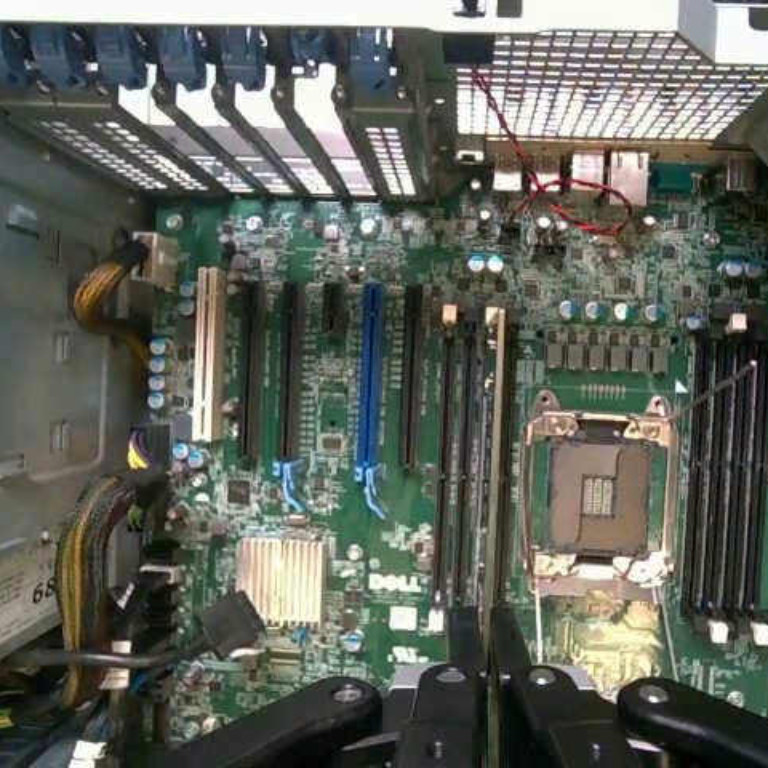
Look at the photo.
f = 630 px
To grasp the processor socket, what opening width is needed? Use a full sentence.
In reality, the processor socket is 77mm wide.
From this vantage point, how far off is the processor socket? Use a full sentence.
From where the picture was taken, the processor socket is about 315mm away.
